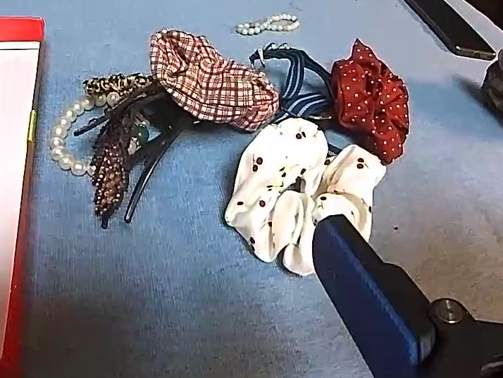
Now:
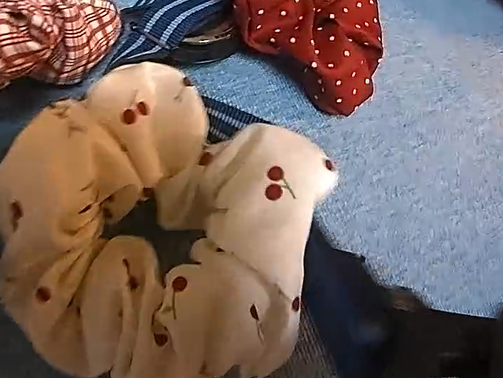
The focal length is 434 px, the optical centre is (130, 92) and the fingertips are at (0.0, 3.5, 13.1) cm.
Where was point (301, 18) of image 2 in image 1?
[368, 111]
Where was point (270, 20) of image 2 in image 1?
[352, 110]
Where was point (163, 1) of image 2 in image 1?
[297, 96]
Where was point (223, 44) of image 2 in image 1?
[326, 121]
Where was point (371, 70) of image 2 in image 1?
[402, 141]
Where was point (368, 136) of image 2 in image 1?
[397, 176]
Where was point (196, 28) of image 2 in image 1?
[314, 112]
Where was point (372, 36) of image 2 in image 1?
[403, 122]
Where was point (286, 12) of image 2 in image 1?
[360, 107]
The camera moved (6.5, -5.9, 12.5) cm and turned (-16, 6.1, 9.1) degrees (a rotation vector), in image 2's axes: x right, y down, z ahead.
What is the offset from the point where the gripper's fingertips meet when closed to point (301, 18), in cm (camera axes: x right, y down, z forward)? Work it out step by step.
Same point in image 1: (368, 111)
Lens distortion: significant, but it mostly cancels in the depth
Corrected for the turn = (368, 111) rotated by (16, -6.1, -9.1) degrees = (309, -44)
Parallax in y = -44 - 18 = -62 px
Pixels from centre = -44 - 92 = -136 px
Depth = (focal length * move down - pixels from centre * move ahead) / parallax = (434 * (-5.9) - (-136) * 12.5) / (-62) = (-2560.6 - (-1700)) / (-62) = -860.6 / (-62) = 13.9 cm
Right of the camera: about 5.9 cm
Down from the camera: about -2.5 cm
From the fingertips = (right, down, depth) - fingertips = (5.9, -2.5, 13.9) - (0.0, 3.5, 13.1) = (5.9, -6.0, 0.8) cm
Between the fingers? no
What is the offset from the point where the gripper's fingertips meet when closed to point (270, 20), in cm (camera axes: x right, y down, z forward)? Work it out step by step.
Same point in image 1: (352, 110)
Lens distortion: significant, but it mostly cancels in the depth
Corrected for the turn = (352, 110) rotated by (16, -6.1, -9.1) degrees = (294, -43)
Parallax in y = -43 - 20 = -63 px
Pixels from centre = -43 - 92 = -135 px
Depth = (focal length * move down - pixels from centre * move ahead) / parallax = (434 * (-5.9) - (-135) * 12.5) / (-63) = (-2560.6 - (-1687.5)) / (-63) = -873.1 / (-63) = 13.9 cm
Right of the camera: about 4.6 cm
Down from the camera: about -2.4 cm
From the fingertips = (right, down, depth) - fingertips = (4.6, -2.4, 13.9) - (0.0, 3.5, 13.1) = (4.6, -5.9, 0.8) cm
Between the fingers? no
